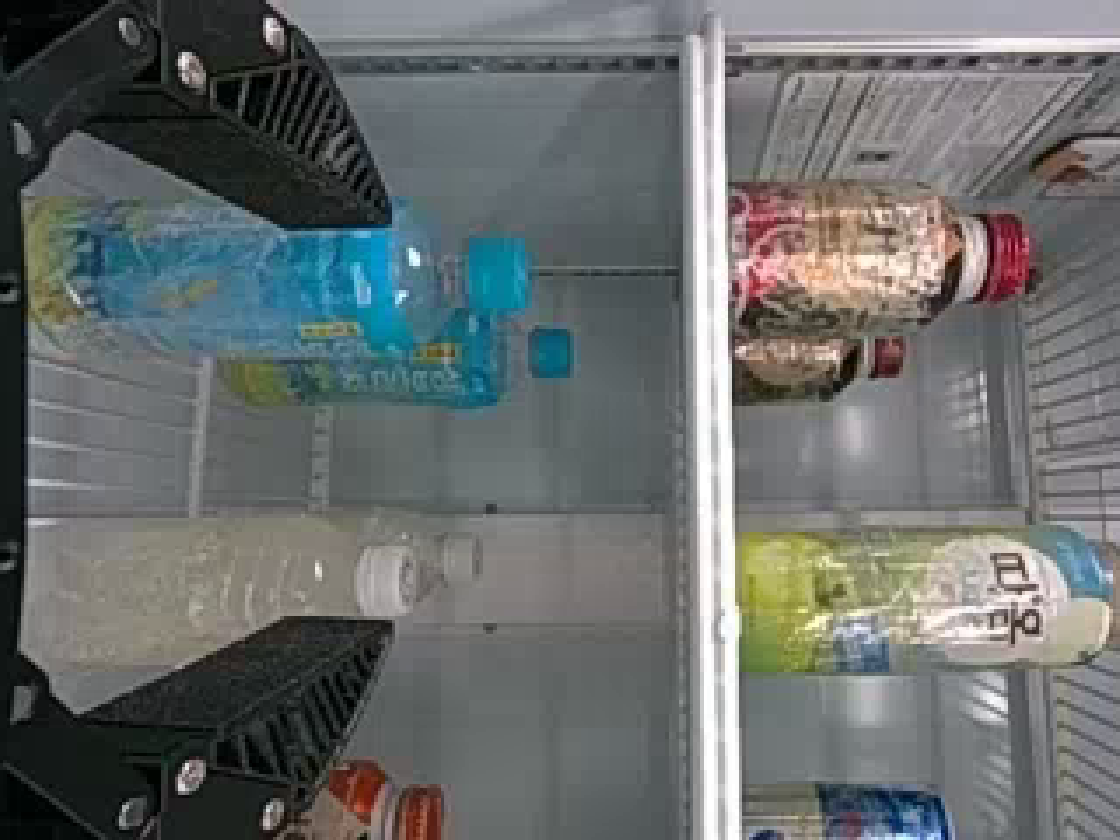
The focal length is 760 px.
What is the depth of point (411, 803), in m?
0.432
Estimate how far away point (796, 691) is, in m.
0.600
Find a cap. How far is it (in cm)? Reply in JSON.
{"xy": [498, 260], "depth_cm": 30.2}
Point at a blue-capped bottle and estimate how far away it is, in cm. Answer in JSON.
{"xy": [180, 278], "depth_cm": 28.8}
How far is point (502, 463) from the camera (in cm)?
62.0
